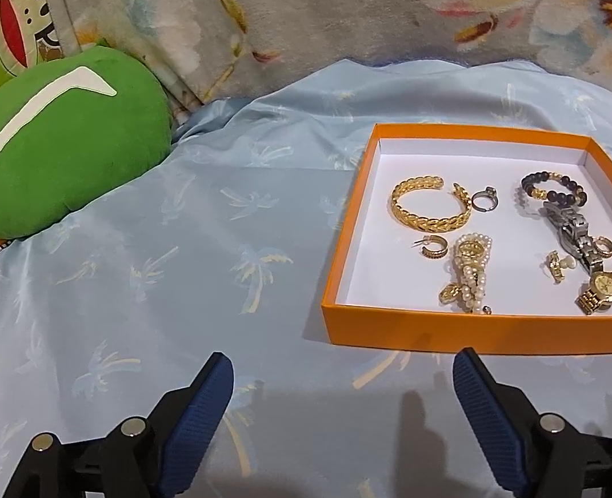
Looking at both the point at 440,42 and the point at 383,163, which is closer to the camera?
the point at 383,163

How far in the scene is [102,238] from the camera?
29.2cm

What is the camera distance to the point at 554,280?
0.168 meters

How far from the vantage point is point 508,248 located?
196 mm

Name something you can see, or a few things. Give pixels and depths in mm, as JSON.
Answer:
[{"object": "orange box", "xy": [506, 330], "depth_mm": 131}, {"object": "pale blue bedspread", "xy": [111, 317], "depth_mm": 211}]

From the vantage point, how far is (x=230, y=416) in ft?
0.480

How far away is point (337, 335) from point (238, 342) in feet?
0.179

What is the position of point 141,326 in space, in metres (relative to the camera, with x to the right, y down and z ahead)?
(-0.104, 0.047, 0.201)

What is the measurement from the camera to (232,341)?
0.182 metres

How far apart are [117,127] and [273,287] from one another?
0.337 m

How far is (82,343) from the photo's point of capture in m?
0.196

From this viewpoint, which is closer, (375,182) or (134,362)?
(134,362)

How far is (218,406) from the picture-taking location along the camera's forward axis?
96mm

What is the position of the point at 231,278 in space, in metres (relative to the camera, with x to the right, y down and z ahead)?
(-0.048, 0.018, 0.222)

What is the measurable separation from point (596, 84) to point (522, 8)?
137mm

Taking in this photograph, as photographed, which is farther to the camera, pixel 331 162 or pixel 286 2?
pixel 286 2

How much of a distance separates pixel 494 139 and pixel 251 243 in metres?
0.220

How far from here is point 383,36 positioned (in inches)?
13.93
